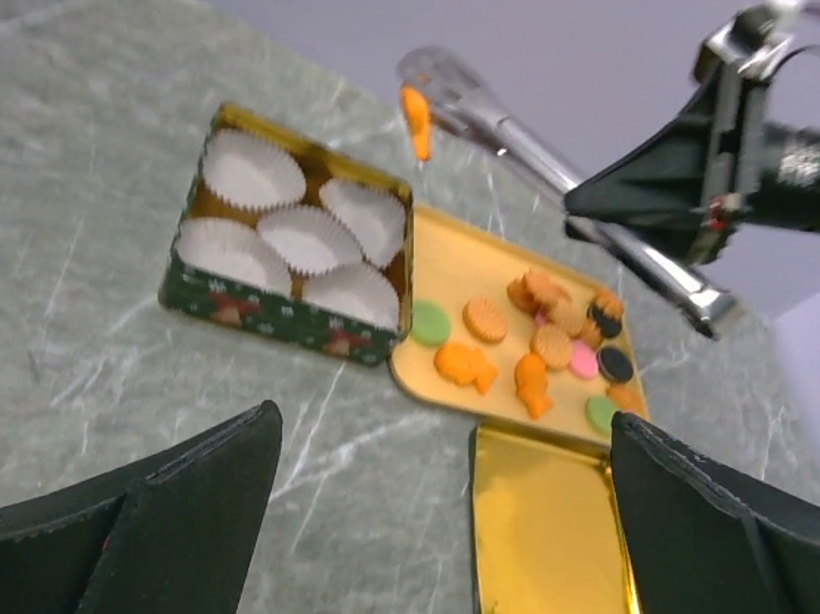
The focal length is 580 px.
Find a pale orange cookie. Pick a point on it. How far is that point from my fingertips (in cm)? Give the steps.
Where the fingertips would meet: pixel (443, 422), depth ≈ 14.9 cm
Pale orange cookie: pixel (486, 321), depth ≈ 55.0 cm
Ahead = object depth - fingertip depth = 55.0 - 14.9 = 40.1 cm
Right of the fingertips ≈ 2.5 cm
Down from the fingertips ≈ -4.9 cm
Distance = sqrt(ahead^2 + right^2 + down^2) = sqrt(40.1^2 + 2.5^2 + (-4.9)^2) = 40.5 cm
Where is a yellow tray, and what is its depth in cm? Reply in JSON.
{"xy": [554, 586], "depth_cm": 45.7}
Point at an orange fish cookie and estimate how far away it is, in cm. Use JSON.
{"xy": [460, 363], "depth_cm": 49.9}
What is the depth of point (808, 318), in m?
0.972
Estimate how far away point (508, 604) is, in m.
0.425
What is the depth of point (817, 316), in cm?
96.0
